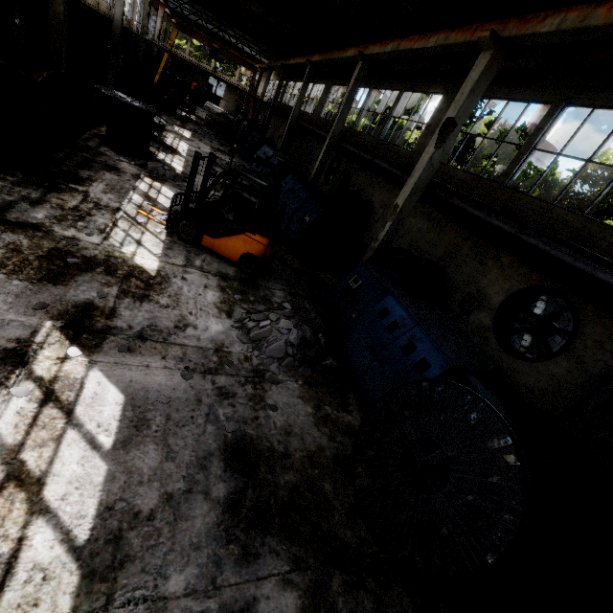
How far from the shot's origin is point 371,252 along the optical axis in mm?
11289

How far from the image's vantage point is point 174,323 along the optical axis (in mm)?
5613

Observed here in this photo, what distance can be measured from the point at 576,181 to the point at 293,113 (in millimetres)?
19657

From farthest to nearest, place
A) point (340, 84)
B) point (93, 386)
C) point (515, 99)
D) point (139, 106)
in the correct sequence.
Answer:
1. point (340, 84)
2. point (139, 106)
3. point (515, 99)
4. point (93, 386)

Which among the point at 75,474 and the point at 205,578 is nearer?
the point at 205,578

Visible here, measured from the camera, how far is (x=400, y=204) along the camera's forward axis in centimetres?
1035

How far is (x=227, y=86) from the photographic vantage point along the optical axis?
53.8m

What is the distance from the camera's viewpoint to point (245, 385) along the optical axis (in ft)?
16.8

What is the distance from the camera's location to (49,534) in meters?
2.75

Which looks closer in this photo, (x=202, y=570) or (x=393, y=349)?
(x=202, y=570)

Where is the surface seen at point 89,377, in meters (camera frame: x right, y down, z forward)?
(-2.89, 0.95, 4.09)

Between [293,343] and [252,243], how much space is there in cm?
311

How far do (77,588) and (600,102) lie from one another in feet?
46.2

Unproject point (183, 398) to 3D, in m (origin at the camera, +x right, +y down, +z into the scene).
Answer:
(-1.78, 1.34, 4.43)

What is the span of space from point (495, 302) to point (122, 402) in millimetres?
10419

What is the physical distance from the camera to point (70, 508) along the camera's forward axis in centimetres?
295

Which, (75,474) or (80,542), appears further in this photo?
(75,474)

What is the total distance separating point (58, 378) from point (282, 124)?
42092 mm

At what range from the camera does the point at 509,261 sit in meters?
9.76

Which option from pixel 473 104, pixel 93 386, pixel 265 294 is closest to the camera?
pixel 93 386

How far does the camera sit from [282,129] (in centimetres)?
3816

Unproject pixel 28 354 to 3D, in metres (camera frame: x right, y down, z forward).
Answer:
(-3.62, 0.63, 3.99)

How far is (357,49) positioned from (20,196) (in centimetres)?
1690
